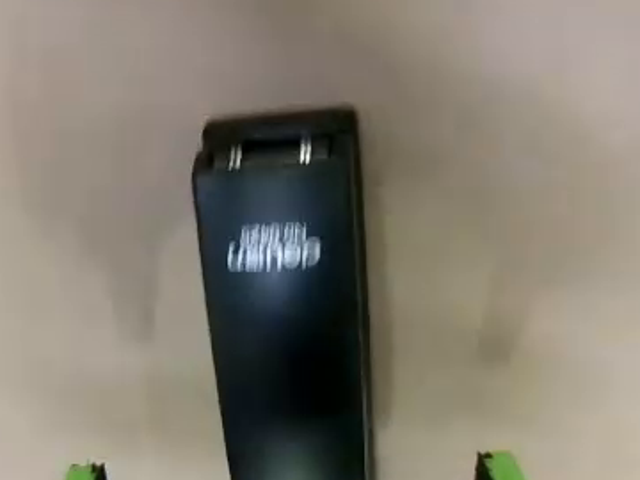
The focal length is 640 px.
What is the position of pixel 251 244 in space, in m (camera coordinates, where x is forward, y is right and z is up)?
(0.111, -0.012, -0.001)

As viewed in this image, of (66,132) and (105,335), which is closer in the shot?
(66,132)

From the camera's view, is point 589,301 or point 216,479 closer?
point 589,301

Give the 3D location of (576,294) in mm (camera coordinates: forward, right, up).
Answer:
(154, 64, -12)

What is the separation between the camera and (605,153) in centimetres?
13.9

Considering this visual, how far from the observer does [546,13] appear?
5.00 inches

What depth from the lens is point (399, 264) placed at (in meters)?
0.151

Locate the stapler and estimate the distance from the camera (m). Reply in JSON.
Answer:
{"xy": [288, 408], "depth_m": 0.118}

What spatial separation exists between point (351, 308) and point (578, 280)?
0.070m

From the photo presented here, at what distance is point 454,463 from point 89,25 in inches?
5.87

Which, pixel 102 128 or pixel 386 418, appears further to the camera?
pixel 386 418

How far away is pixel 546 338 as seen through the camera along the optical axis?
6.26 inches

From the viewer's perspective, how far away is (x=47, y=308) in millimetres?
159

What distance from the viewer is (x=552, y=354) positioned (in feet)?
0.529

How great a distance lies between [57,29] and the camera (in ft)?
0.424

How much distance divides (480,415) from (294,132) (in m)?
0.096

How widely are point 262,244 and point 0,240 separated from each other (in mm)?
81

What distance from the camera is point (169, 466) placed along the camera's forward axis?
7.10 inches
